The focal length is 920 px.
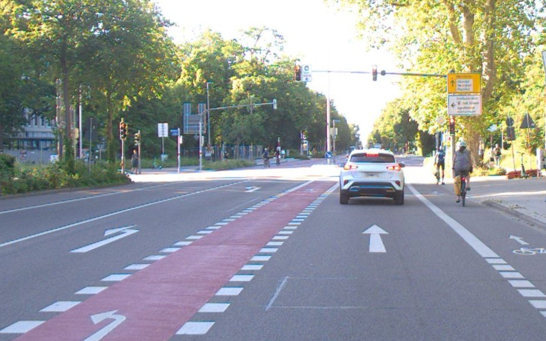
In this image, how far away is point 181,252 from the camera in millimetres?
13491

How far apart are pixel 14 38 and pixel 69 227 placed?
23.4 metres

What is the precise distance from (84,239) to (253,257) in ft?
13.6

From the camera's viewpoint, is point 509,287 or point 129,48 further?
point 129,48

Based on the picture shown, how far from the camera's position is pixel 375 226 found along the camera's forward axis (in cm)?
1760

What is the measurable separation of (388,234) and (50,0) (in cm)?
2835

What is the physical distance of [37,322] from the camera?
8238 millimetres

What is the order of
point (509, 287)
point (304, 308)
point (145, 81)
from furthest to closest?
1. point (145, 81)
2. point (509, 287)
3. point (304, 308)

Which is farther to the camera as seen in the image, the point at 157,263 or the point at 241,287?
the point at 157,263

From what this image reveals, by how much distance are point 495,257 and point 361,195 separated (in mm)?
13067

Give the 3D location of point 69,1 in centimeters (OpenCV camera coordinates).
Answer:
(-877, -700, 4084)

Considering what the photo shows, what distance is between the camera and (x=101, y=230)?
1757cm

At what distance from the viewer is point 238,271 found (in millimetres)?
11359

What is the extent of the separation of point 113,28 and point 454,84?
61.4 ft

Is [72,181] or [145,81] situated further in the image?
[145,81]

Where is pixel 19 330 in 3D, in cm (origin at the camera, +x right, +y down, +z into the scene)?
(-210, 127, 792)

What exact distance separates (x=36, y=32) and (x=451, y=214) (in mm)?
26494

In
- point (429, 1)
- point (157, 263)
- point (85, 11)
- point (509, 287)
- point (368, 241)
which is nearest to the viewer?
point (509, 287)

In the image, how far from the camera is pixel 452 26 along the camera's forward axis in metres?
53.1

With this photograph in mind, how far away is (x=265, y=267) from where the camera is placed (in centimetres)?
1177

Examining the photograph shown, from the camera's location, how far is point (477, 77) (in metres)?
48.6

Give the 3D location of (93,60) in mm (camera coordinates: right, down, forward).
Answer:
(-7907, -4682, 41717)

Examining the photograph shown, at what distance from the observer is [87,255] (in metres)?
13.3
